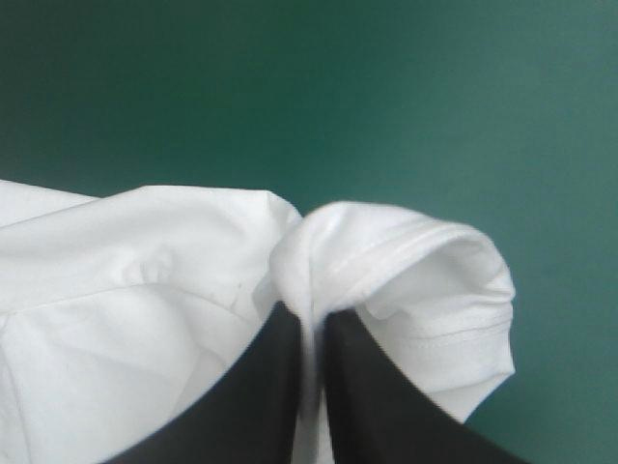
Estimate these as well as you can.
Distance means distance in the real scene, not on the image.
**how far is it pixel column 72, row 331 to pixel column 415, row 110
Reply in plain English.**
roughly 165mm

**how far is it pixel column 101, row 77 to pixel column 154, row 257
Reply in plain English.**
roughly 112mm

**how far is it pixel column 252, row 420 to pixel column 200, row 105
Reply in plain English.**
roughly 185mm

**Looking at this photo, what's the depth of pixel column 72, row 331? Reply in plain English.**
185mm or so.

